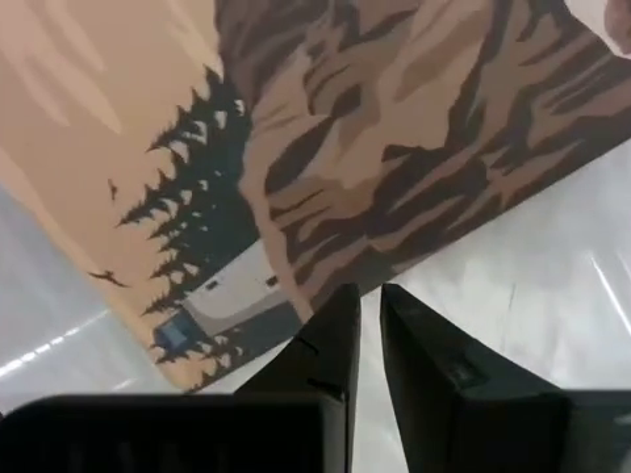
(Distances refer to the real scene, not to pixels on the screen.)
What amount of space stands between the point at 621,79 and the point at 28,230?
21.2 cm

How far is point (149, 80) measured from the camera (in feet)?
0.467

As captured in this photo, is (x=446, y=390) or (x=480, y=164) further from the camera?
(x=480, y=164)

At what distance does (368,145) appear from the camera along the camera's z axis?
13.6 cm

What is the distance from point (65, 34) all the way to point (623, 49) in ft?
0.568

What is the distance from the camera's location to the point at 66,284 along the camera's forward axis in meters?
0.174

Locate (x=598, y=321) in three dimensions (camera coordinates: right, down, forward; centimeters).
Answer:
(9.8, 2.9, 14.3)

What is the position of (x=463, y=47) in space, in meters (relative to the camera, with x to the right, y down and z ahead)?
(0.044, -0.056, 0.124)

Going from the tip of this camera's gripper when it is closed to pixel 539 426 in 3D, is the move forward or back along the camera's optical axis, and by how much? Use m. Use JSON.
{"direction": "back", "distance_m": 0.069}

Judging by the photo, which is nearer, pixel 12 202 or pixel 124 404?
pixel 124 404

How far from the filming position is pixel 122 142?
5.89 inches

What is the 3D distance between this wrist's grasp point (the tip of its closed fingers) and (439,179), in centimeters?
5.0

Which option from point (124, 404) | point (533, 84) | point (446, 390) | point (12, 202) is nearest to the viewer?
point (124, 404)

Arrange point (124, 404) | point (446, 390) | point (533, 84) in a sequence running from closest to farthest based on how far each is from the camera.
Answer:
point (124, 404)
point (446, 390)
point (533, 84)

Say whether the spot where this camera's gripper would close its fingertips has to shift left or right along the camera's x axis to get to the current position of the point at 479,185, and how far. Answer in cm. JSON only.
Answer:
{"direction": "right", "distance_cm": 3.6}

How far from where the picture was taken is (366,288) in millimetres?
148

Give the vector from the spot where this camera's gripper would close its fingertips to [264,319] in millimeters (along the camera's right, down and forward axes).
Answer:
(-35, 13, 51)

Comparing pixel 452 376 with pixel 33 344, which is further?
pixel 33 344

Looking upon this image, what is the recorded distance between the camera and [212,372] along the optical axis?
0.556ft

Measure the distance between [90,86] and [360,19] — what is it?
0.092 m

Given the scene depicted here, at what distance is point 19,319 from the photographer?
182 millimetres

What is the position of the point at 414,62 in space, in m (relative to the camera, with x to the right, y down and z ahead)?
(0.030, -0.053, 0.127)

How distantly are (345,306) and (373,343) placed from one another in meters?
0.076

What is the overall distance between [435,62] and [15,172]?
15.2cm

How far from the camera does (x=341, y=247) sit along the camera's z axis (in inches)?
5.76

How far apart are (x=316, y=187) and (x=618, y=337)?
0.117m

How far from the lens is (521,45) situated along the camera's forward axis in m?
0.121
